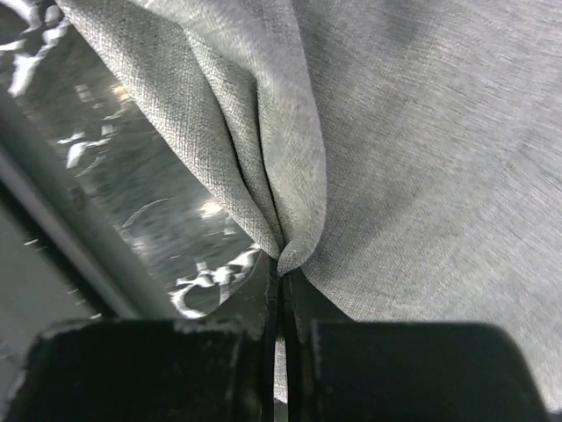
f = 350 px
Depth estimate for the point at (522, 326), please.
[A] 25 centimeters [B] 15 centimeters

B

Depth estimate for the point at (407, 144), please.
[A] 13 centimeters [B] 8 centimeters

A

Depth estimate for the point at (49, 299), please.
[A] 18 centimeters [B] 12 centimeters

A

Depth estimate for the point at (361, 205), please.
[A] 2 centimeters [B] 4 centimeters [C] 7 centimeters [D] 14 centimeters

D

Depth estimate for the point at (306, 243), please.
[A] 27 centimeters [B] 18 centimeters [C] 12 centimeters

C

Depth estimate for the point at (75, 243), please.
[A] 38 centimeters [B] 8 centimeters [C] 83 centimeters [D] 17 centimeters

D

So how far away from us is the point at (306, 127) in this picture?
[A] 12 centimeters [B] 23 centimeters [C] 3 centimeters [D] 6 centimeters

A

